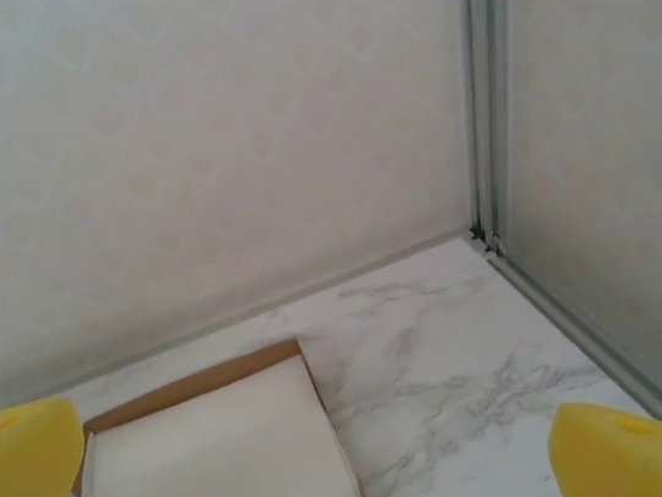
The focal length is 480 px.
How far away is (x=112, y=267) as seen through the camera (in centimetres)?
50.8

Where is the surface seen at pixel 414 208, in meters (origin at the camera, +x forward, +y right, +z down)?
(0.602, 0.103, -0.049)

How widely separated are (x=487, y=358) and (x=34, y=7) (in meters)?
0.492

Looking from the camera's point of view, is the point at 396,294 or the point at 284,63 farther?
the point at 396,294

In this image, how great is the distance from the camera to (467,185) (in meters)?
0.609

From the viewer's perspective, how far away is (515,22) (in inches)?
17.80

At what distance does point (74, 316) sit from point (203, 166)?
0.227 metres

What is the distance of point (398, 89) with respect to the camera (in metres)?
0.509

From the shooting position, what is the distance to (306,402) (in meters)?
0.417

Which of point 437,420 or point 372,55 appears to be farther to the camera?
point 372,55

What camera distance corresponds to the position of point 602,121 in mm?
400

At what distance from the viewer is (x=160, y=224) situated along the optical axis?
500mm

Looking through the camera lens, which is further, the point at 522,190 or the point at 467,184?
the point at 467,184

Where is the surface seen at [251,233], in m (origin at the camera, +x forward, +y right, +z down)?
(0.544, -0.091, -0.017)

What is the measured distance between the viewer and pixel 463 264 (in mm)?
569

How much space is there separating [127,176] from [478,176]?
39.9 centimetres

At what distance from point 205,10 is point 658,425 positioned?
43.3 cm

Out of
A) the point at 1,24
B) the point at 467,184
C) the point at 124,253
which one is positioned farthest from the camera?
the point at 467,184

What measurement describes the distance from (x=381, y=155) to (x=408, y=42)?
122mm

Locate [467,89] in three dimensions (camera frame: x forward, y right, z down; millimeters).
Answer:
(529, 150, -175)

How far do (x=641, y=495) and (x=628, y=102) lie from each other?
1.243 feet

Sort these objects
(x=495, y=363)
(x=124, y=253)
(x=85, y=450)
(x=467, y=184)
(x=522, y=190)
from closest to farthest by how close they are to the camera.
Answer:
(x=85, y=450) < (x=495, y=363) < (x=124, y=253) < (x=522, y=190) < (x=467, y=184)

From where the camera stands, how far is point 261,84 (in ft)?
1.501
